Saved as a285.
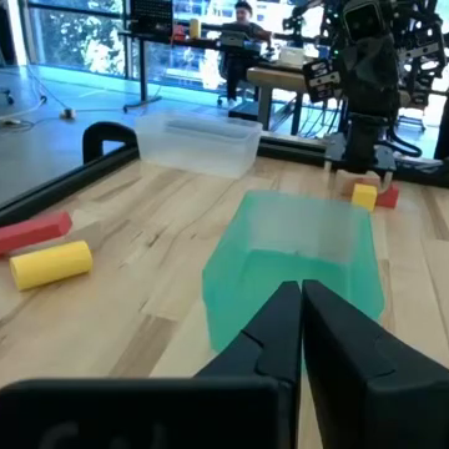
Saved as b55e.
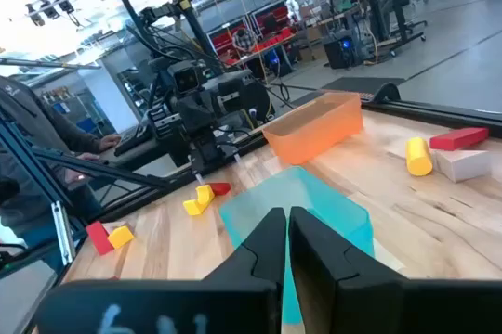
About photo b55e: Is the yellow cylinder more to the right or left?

right

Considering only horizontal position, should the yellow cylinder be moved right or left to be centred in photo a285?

right

